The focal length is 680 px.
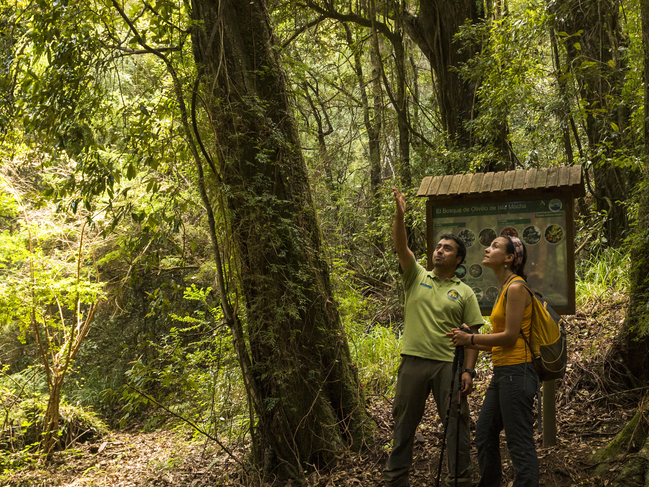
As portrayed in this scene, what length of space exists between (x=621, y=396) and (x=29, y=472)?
8256 millimetres

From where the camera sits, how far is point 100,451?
11198 mm

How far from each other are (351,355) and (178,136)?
2.78 m

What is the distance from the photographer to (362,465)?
5.84 meters

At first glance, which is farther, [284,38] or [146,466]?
[284,38]

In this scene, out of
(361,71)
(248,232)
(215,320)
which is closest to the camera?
(248,232)

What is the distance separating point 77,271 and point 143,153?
5336 mm

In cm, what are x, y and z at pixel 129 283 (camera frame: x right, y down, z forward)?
(-230, 47, 811)

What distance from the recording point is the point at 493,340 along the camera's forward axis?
4153 millimetres

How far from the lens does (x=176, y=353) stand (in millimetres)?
6566

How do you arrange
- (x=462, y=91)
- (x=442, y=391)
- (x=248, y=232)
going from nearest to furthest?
(x=442, y=391)
(x=248, y=232)
(x=462, y=91)

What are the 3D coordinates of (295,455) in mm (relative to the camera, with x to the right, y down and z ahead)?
(-244, 1799, 5847)

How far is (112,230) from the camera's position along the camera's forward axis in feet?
21.3

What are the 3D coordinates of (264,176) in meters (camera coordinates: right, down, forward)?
(-0.52, -0.59, 5.94)

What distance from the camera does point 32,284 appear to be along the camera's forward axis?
35.1 feet

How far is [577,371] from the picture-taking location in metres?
6.59

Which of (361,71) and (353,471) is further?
(361,71)

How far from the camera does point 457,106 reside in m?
10.8

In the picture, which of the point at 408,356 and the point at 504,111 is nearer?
the point at 408,356

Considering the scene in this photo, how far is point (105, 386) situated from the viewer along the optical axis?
1416 centimetres

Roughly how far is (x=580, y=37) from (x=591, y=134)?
4.94 ft

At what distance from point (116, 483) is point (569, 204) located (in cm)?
631

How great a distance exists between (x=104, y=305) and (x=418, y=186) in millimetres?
7285
